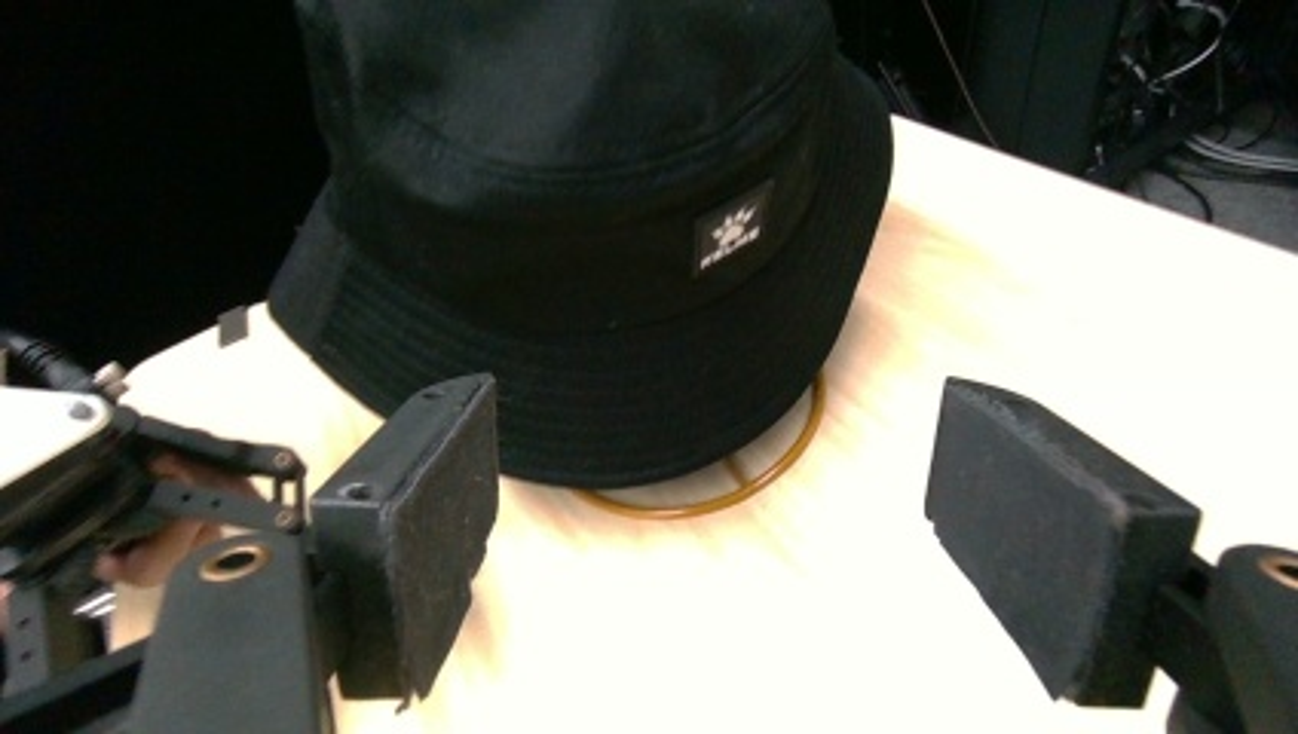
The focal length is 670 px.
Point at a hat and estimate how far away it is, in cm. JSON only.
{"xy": [589, 230], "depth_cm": 19.5}
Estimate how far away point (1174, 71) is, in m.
1.269
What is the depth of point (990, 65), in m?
1.276
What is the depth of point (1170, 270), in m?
0.355
